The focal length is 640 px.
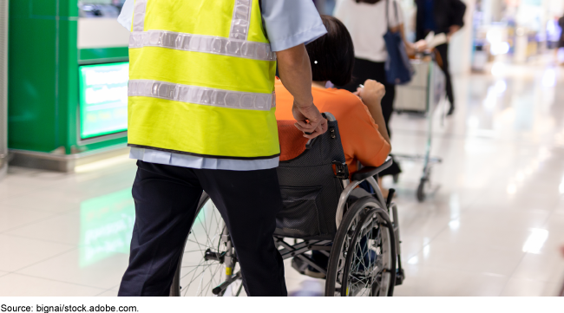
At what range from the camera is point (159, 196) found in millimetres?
1559

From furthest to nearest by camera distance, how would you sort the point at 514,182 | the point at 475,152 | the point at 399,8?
the point at 475,152 > the point at 514,182 > the point at 399,8

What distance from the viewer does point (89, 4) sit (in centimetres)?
468

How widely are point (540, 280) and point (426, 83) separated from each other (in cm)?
173

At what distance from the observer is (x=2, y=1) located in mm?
4172

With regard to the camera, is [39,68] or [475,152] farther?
[475,152]

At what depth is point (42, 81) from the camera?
455 centimetres

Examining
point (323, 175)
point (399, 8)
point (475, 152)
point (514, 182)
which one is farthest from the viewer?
point (475, 152)

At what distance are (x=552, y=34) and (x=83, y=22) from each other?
68.4 ft

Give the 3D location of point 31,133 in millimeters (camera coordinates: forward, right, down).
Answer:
(4660, -1821, -170)

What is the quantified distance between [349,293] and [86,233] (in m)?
1.70

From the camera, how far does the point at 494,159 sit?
5.52m

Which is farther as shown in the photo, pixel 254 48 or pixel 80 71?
pixel 80 71

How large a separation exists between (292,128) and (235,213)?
0.44 m

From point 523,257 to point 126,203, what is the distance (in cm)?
224

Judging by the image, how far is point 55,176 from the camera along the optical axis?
4395 millimetres

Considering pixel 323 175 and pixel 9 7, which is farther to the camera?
pixel 9 7

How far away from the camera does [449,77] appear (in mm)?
7000

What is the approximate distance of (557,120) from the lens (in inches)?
309

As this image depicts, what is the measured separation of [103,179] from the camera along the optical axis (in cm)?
438

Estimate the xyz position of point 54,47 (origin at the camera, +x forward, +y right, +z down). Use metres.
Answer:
(4.45, -1.58, -0.76)

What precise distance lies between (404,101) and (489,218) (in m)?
1.01

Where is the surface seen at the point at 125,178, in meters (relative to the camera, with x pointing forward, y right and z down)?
(4.45, -1.09, 0.15)
